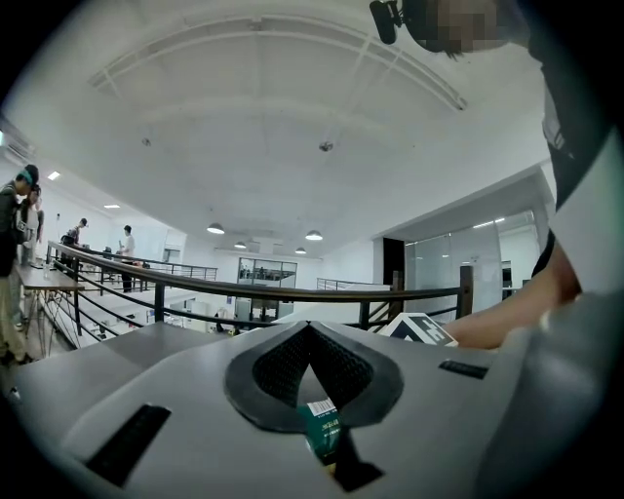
<question>Please tell me the depth of the spot at 221,269 as seen from the camera.</question>
<answer>It's roughly 21.3 feet from the lens.</answer>
<question>Quick one: depth of the spot at 230,220?</question>
<answer>About 20.2 feet.</answer>
<question>What is the true 3D distance from the spot at 240,272 to the spot at 407,273?</question>
<answer>That's roughly 23.0 feet.</answer>
<question>Along the viewing direction, how far away is the spot at 240,272?</question>
<answer>Looks like 22.4 feet.</answer>
<question>Which has the larger distance to the camera, the spot at 210,300 or the spot at 271,197?</question>
<answer>Farther: the spot at 210,300</answer>
<question>Report the depth value at the spot at 261,134.</question>
<answer>Maybe 7.9 feet.</answer>
<question>Give me the range from the camera to the spot at 407,273.</question>
<answer>Around 13.7 feet.</answer>
